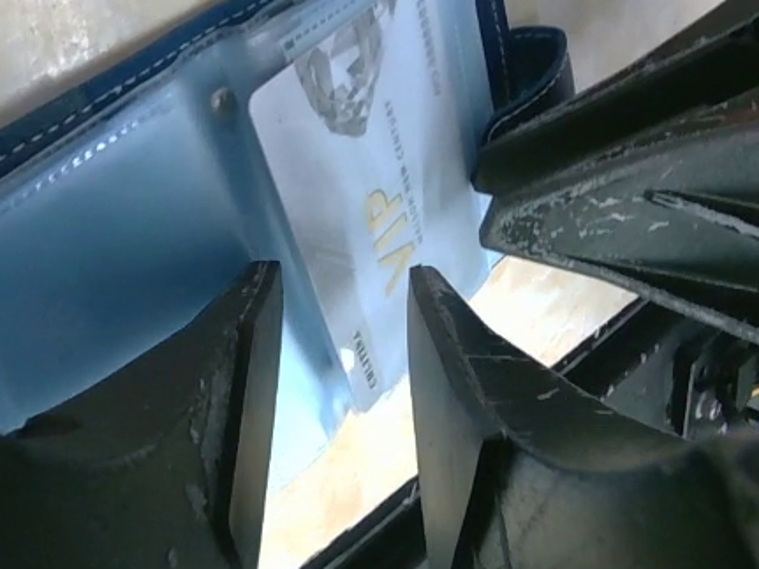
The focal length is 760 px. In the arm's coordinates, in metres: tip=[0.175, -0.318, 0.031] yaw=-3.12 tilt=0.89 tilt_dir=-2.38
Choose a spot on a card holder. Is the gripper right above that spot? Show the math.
Card holder: at (0, 279)
Going straight down, the gripper lands at: (309, 272)
Offset right in the picture ≈ -0.059 m
Offset up in the picture ≈ 0.016 m
Picture right, in the arm's axes = (cos(yaw), sin(yaw)) = (cos(-3.12), sin(-3.12)) = (-1.000, -0.022)
Picture up, in the arm's axes = (-sin(yaw), cos(yaw)) = (0.022, -1.000)
Move = offset right * picture right + offset up * picture up = -0.059 * (-1.000, -0.022) + 0.016 * (0.022, -1.000) = (0.059, -0.015) m
New position = tip + move = (0.175, -0.318) + (0.059, -0.015) = (0.234, -0.333) m
Distance to move = sqrt(0.059^2 + (-0.015)^2) = 0.061 m
Lined up (within 0.02 m)? 0.061 >= 0.02, so no
